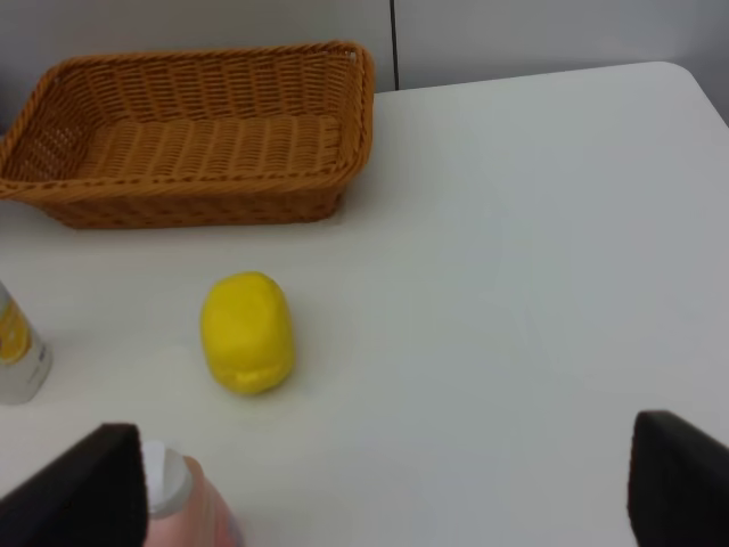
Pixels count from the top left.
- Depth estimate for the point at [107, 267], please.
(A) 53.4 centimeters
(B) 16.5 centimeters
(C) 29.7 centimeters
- (A) 53.4 centimeters
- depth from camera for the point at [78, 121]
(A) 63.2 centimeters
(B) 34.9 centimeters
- (A) 63.2 centimeters
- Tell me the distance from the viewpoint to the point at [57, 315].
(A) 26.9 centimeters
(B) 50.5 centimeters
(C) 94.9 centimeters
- (B) 50.5 centimeters
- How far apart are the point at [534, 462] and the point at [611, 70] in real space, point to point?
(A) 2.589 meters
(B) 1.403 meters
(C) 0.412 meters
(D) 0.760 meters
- (C) 0.412 meters
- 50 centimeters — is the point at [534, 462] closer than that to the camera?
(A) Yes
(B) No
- (A) Yes
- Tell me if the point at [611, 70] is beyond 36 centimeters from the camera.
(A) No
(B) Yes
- (B) Yes
